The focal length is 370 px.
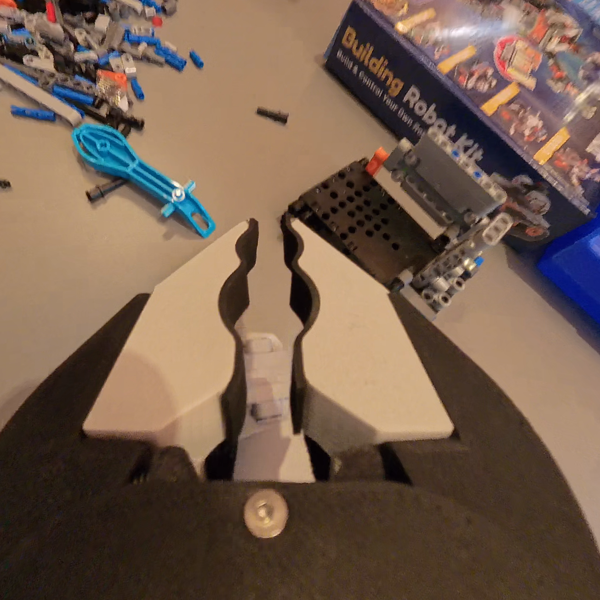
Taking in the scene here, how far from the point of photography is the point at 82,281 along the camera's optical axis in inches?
7.32

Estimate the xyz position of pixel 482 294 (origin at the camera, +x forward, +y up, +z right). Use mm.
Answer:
(272, 5, 126)

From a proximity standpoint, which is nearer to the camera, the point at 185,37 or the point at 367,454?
the point at 367,454

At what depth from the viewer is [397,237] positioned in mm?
233

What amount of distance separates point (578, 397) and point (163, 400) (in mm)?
289

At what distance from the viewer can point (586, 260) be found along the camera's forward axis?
25.1 centimetres

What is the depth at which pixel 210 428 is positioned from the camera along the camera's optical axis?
72 mm

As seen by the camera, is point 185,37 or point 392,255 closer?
point 392,255

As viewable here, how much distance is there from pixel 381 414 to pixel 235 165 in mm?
212

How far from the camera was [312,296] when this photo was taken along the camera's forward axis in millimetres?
98

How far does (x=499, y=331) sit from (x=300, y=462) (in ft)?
0.531

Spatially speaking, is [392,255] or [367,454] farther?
[392,255]

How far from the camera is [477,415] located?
0.072m

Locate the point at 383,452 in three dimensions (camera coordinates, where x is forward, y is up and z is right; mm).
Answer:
(66, -25, 13)

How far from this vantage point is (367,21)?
0.830 feet

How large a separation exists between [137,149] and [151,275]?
8.8cm

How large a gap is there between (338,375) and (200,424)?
2.8 cm

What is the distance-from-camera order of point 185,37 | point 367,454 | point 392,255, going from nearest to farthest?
point 367,454 → point 392,255 → point 185,37

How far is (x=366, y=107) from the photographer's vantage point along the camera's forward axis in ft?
0.992

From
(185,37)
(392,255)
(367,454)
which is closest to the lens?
(367,454)

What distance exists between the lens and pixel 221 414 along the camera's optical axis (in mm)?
72

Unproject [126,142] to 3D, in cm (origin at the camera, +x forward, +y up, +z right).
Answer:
(20.3, 9.4, -10.4)

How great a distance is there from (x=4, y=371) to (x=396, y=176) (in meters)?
0.237
